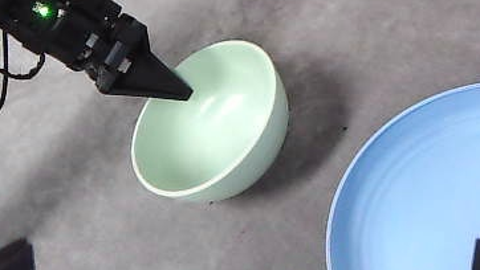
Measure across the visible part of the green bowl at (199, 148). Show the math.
Real span ≈ 12.8 cm
Edges: (156, 192), (271, 62)
Span in pixels = sqrt((271 - 156)^2 + (192 - 62)^2) = 174 px
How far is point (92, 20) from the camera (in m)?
0.429
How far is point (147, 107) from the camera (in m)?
0.497
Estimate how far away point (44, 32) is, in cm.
41.4
